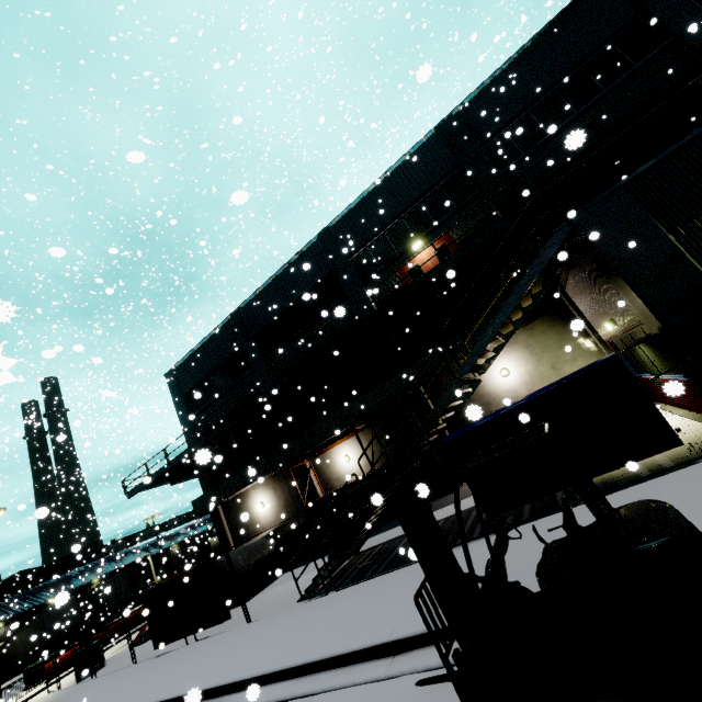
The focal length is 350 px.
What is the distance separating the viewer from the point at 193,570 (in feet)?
38.6

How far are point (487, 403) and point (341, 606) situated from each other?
10462 millimetres

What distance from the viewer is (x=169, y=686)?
852 cm

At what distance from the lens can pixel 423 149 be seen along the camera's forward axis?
1756 centimetres

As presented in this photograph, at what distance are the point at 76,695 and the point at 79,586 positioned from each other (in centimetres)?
4198

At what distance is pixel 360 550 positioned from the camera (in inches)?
515

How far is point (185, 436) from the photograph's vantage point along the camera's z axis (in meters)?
24.9

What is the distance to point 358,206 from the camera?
1925 cm

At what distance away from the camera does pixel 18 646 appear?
1387 inches

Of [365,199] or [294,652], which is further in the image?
[365,199]

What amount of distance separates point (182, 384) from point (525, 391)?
74.0 feet

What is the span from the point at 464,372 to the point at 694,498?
441 centimetres

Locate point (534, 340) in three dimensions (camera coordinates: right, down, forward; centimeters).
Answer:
(772, -44, 1475)

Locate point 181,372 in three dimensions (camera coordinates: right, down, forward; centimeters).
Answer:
(-1248, 157, 2584)

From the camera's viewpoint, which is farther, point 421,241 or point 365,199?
point 365,199

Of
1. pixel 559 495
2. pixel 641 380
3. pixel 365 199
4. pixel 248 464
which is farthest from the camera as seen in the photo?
pixel 248 464

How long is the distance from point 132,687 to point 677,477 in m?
14.5

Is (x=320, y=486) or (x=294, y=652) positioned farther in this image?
(x=320, y=486)

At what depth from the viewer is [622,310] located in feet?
29.5

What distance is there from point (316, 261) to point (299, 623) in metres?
16.9

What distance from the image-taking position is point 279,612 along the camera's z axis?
9.88 m

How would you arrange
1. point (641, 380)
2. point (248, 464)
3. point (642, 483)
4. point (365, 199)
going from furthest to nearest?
point (248, 464) → point (365, 199) → point (641, 380) → point (642, 483)

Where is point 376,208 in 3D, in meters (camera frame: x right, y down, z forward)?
(1.37, -7.56, 18.67)
